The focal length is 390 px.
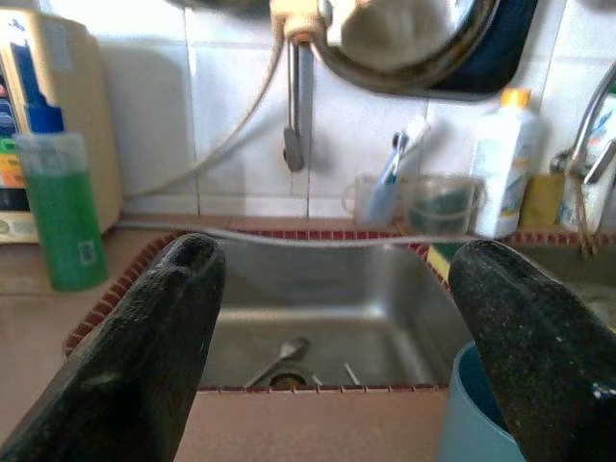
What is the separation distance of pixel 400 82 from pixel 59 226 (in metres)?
0.494

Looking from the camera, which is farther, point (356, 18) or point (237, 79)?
point (237, 79)

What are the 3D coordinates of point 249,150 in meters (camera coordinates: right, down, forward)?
(-0.101, -0.133, 0.656)

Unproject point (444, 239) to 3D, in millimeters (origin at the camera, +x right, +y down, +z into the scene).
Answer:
(209, 16, 597)

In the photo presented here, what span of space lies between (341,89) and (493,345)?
1.971ft

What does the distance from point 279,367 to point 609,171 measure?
62.8cm

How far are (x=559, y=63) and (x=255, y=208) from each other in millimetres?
568

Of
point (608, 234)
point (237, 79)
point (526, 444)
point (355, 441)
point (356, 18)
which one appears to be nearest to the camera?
point (526, 444)

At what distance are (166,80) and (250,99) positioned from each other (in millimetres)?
135

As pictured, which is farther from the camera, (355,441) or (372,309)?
(372,309)

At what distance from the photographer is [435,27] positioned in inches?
20.35

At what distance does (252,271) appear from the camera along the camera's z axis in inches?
25.11

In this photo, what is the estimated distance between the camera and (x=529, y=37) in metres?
0.618

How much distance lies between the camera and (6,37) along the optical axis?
41.2cm

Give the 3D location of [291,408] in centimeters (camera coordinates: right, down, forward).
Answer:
(-1.4, 14.0, 29.9)

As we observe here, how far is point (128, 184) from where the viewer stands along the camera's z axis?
659 mm

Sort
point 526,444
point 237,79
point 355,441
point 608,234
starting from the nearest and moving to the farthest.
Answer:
point 526,444 < point 355,441 < point 237,79 < point 608,234

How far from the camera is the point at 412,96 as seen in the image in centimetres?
64.0

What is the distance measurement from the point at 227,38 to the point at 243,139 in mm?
154

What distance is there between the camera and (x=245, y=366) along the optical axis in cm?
57.6

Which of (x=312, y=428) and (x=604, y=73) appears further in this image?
(x=604, y=73)

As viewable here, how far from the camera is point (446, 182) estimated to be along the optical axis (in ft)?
1.934

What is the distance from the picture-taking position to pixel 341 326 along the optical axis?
654 mm
